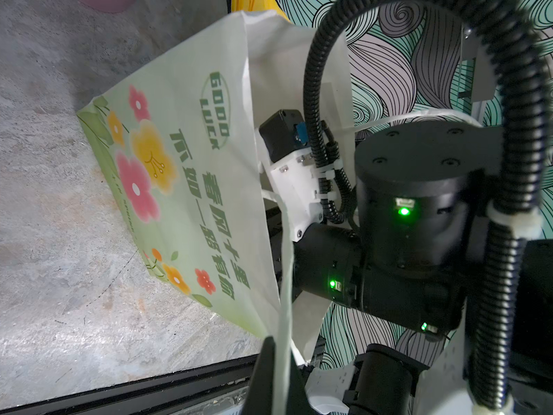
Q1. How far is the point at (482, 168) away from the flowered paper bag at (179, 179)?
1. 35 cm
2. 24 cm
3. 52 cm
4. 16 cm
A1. 4. 16 cm

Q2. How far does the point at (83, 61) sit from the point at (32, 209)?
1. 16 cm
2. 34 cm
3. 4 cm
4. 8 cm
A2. 1. 16 cm

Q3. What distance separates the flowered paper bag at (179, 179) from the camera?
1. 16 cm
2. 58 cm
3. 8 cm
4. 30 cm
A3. 1. 16 cm

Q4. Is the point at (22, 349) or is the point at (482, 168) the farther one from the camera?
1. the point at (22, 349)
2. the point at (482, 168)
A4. 1. the point at (22, 349)

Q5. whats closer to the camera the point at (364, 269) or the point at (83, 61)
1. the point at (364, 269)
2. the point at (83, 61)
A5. 1. the point at (364, 269)

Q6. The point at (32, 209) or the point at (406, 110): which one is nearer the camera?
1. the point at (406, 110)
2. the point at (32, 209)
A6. 2. the point at (32, 209)

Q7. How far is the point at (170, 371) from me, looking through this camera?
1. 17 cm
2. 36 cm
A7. 2. 36 cm

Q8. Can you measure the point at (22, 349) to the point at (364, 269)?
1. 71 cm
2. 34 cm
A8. 2. 34 cm

